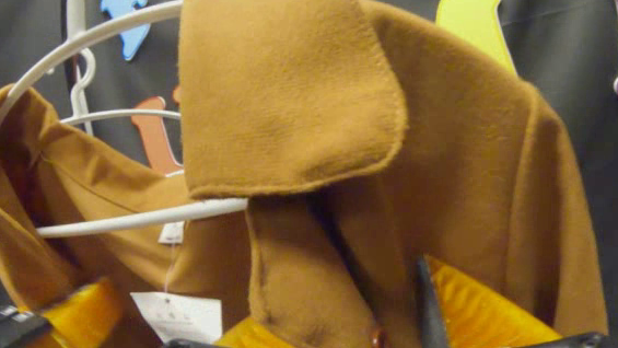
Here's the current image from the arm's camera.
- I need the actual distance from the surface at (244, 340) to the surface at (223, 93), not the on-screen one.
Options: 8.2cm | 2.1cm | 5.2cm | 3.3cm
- 8.2cm
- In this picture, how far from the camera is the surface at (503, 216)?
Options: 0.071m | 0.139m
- 0.139m
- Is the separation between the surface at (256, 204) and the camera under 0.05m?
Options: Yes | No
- No
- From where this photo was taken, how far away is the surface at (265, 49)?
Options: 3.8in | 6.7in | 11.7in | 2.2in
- 3.8in
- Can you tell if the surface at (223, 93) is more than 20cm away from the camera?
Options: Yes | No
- No
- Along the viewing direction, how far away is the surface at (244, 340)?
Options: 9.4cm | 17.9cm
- 9.4cm
